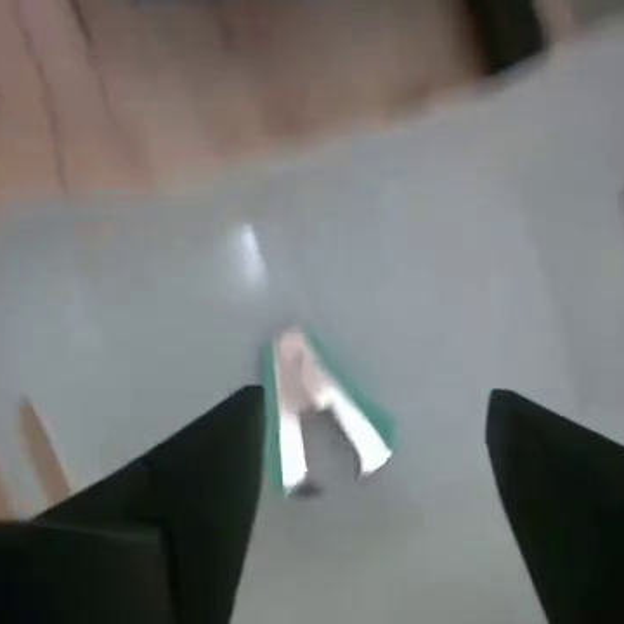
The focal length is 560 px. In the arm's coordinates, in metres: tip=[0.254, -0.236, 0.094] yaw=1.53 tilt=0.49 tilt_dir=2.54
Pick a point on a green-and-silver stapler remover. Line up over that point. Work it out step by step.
Green-and-silver stapler remover: pixel (295, 378)
Spot straight below the gripper: (282, 380)
Gap right in the image ~ 0.005 m
Gap up in the image ~ 0.000 m
Image right, in the arm's axes = (cos(yaw), sin(yaw)) = (cos(1.53), sin(1.53)) = (0.041, 0.999)
Image up, in the arm's axes = (-sin(yaw), cos(yaw)) = (-0.999, 0.041)
Move = gap right * image right + gap up * image up = 0.005 * (0.041, 0.999) + 0.000 * (-0.999, 0.041) = (0.000, 0.005) m
New position = tip + move = (0.254, -0.236) + (0.000, 0.005) = (0.254, -0.231) m
Length of the move = sqrt(0.000**2 + 0.005**2) = 0.005 m
Lined up before moving (within 0.02 m)? 0.005 < 0.02, so yes
